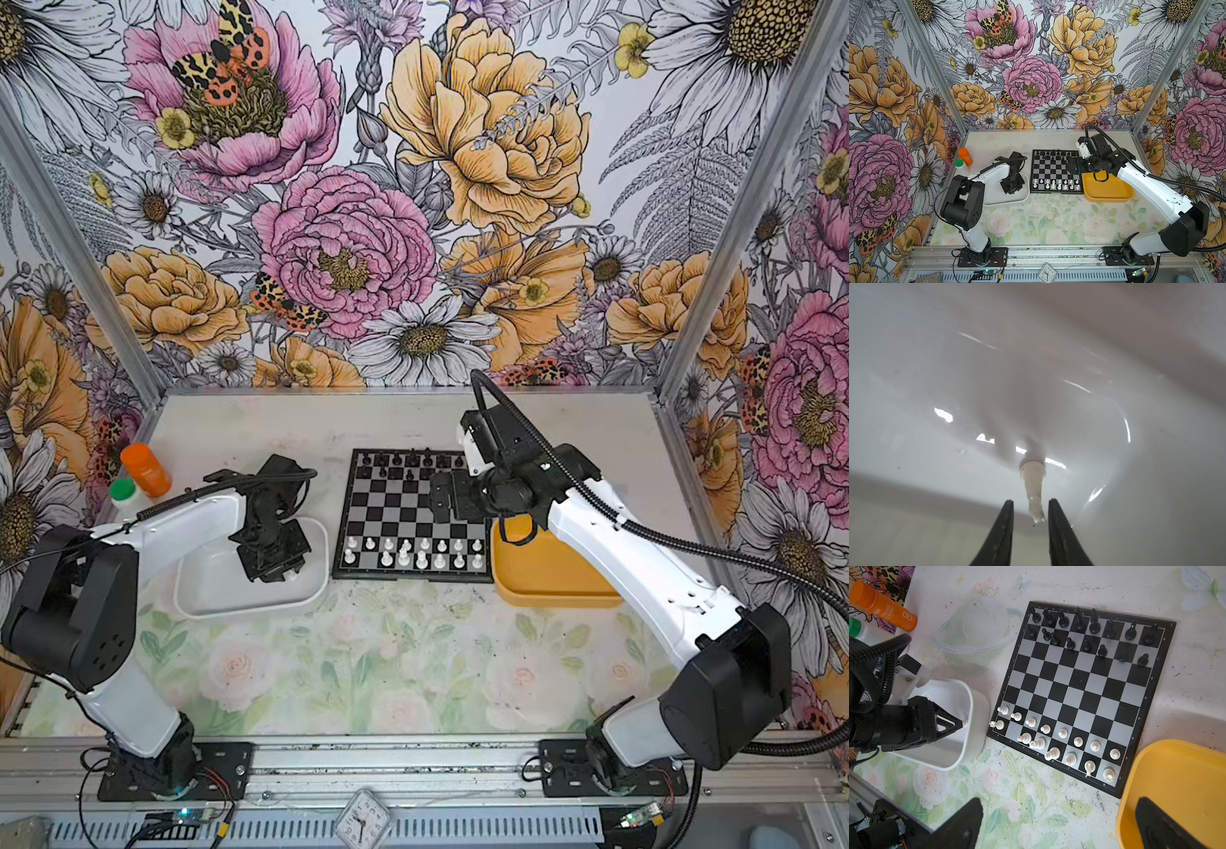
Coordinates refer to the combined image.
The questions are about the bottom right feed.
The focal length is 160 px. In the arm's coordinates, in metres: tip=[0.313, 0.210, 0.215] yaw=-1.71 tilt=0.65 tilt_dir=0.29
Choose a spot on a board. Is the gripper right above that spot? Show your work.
Board: pixel (1082, 689)
Spot straight below the gripper: (1089, 759)
Gap right in the image ≈ -0.012 m
Gap up in the image ≈ 0.116 m
Image right, in the arm's axes = (cos(yaw), sin(yaw)) = (cos(-1.71), sin(-1.71)) = (-0.139, -0.990)
Image up, in the arm's axes = (-sin(yaw), cos(yaw)) = (0.990, -0.139)
Move = gap right · image right + gap up · image up = -0.012 · (-0.139, -0.990) + 0.116 · (0.990, -0.139) = (0.117, -0.004) m
New position = tip + move = (0.313, 0.210) + (0.117, -0.004) = (0.430, 0.206) m
Length of the move = √(0.117² + (-0.004)²) = 0.117 m
Lined up (within 0.02 m)? 0.117 ≥ 0.02, so no
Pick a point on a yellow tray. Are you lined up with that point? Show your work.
Yellow tray: pixel (1204, 786)
Spot straight below the gripper: (1089, 759)
Gap right in the image ≈ 0.167 m
Gap up in the image ≈ -0.033 m
Image right, in the arm's axes = (cos(yaw), sin(yaw)) = (cos(-1.71), sin(-1.71)) = (-0.139, -0.990)
Image up, in the arm's axes = (-sin(yaw), cos(yaw)) = (0.990, -0.139)
Move = gap right · image right + gap up · image up = 0.167 · (-0.139, -0.990) + (-0.033) · (0.990, -0.139) = (-0.056, -0.161) m
New position = tip + move = (0.313, 0.210) + (-0.056, -0.161) = (0.257, 0.049) m
Length of the move = √((-0.056)² + (-0.161)²) = 0.170 m
Lined up (within 0.02 m)? 0.170 ≥ 0.02, so no
